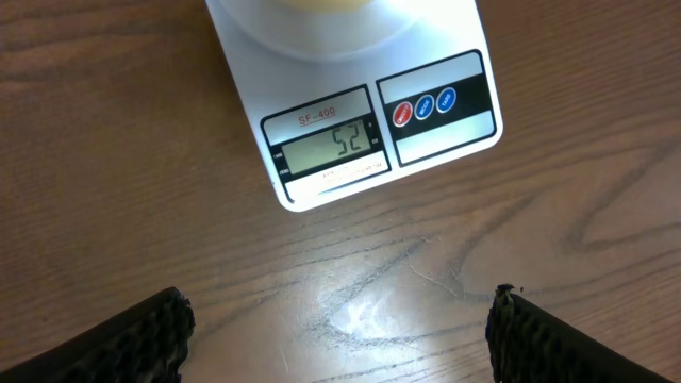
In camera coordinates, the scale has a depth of 0.205m.
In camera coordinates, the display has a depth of 0.211m.
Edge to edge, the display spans 0.019m.
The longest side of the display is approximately 0.051m.
